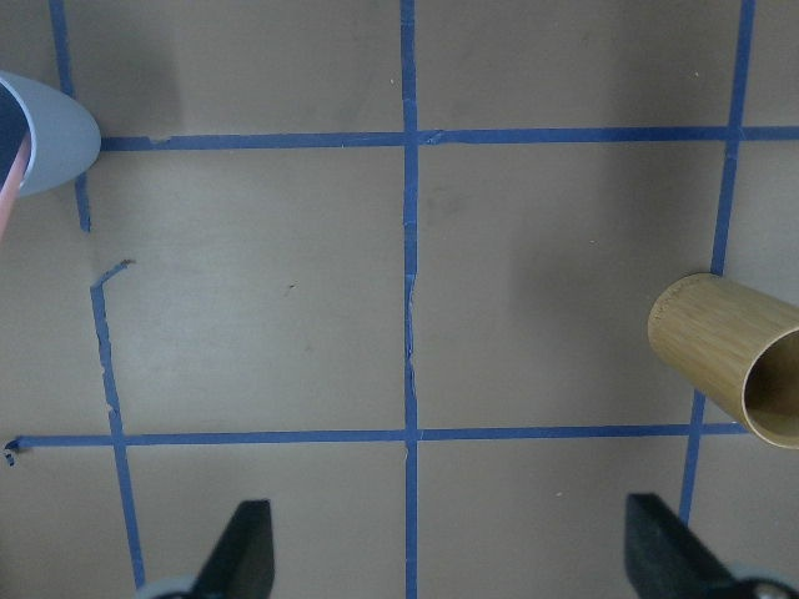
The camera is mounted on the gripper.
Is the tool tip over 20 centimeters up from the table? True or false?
True.

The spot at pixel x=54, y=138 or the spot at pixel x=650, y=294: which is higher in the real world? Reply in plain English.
It's the spot at pixel x=54, y=138.

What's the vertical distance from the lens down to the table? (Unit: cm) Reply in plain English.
The camera is at 43.5 centimeters.

